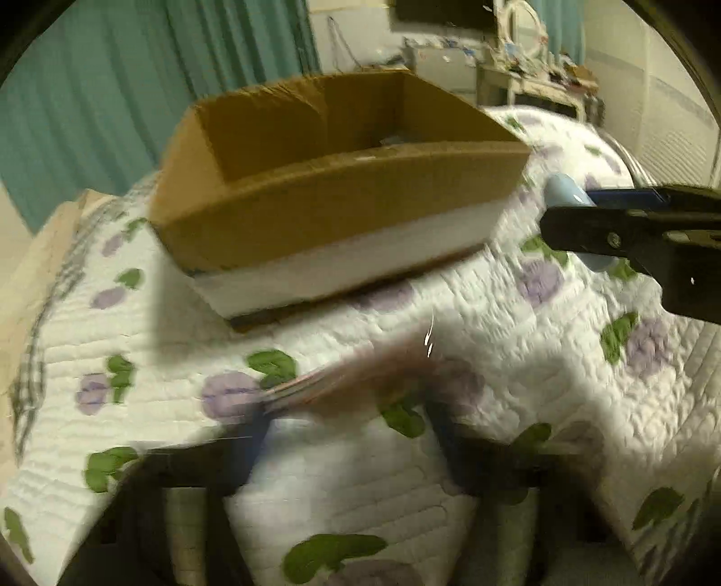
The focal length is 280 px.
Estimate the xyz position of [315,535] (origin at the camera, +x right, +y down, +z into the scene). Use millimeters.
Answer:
(-18, 119, 109)

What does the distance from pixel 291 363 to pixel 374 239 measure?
0.091m

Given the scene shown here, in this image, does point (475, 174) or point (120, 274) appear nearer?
point (475, 174)

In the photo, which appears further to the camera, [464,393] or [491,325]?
[491,325]

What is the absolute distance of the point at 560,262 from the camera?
176 mm

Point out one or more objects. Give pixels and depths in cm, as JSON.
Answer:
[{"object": "cardboard box", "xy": [343, 212], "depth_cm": 12.2}]

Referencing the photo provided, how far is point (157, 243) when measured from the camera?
0.233 meters

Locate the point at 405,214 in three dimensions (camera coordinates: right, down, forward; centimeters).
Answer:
(2.9, -4.8, 13.7)

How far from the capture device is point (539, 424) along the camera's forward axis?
0.394ft

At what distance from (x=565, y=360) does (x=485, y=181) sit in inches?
4.97

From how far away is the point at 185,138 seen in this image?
14.9cm

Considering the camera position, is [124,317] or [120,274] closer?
[124,317]

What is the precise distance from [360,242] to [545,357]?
0.472 feet

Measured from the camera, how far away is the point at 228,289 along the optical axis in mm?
138

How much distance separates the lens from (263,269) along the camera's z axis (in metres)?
0.133

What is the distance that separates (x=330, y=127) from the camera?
9.81 inches

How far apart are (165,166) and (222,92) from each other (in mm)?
2083

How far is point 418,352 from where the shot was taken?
172 mm
